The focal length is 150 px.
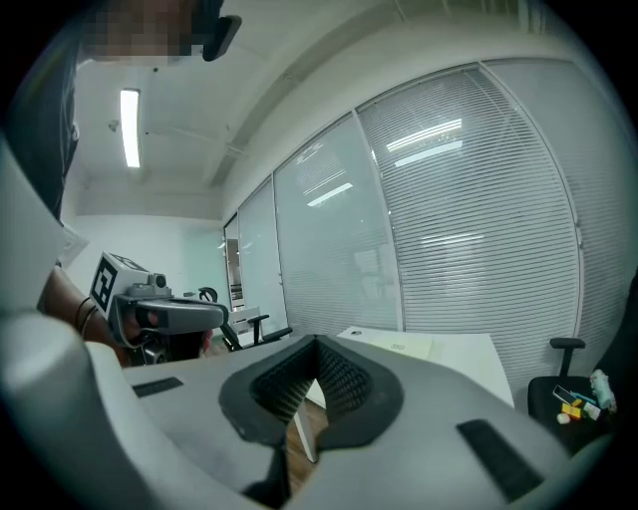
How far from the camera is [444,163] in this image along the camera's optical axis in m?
0.577

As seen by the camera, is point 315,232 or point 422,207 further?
point 315,232

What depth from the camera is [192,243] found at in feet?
7.527

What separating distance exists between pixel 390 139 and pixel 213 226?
3139 mm

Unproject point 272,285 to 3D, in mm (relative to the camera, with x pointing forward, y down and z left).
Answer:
(1518, 302, 500)

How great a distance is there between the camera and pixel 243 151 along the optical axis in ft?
6.781

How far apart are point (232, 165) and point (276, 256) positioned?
245.4 centimetres

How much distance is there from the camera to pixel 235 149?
6.354ft

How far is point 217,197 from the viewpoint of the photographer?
8.944ft

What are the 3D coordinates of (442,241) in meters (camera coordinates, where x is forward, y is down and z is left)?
(0.623, -0.074, -0.598)

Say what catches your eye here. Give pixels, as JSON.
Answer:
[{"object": "table", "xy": [469, 358]}]

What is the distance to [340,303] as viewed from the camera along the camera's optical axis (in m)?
1.010

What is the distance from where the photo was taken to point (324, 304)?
1.094 m

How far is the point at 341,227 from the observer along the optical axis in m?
1.000

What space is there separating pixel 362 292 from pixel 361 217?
468 mm

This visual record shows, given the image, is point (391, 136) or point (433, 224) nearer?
point (433, 224)

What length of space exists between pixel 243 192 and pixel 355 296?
2.143m

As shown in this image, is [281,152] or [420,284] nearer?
[420,284]
